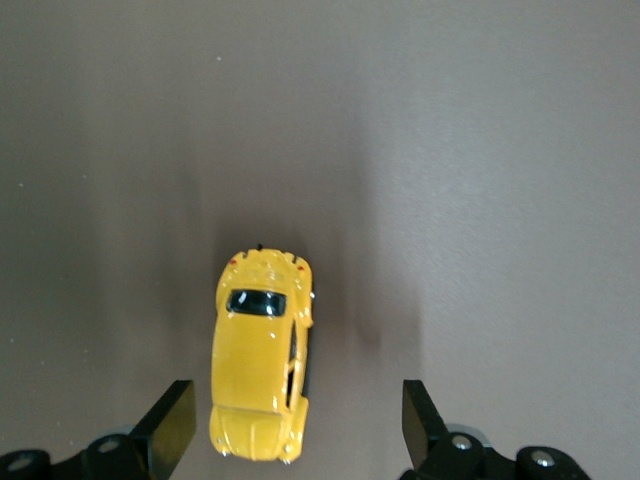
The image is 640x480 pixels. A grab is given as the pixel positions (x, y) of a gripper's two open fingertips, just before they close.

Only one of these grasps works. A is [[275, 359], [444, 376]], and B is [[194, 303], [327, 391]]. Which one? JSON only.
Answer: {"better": "B", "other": "finger_hits_object"}

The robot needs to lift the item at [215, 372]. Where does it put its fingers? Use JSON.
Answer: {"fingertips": [[208, 346], [326, 359]]}

